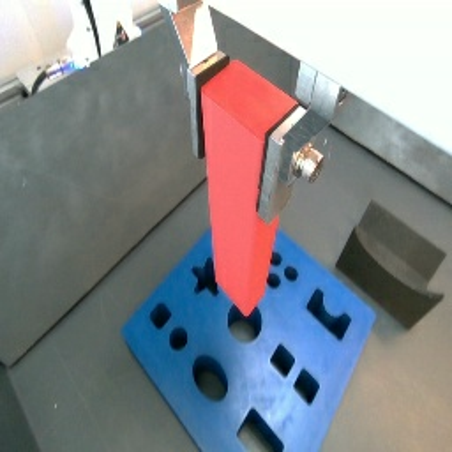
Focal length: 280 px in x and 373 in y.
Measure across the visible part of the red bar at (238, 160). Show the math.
Physical span ≈ 14.3 cm
Edges: (220, 286), (252, 71)
Span in pixels = √((252 − 220)² + (286 − 71)²) = 217 px
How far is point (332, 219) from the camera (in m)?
0.484
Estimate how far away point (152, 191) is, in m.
0.460
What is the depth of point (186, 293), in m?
0.359
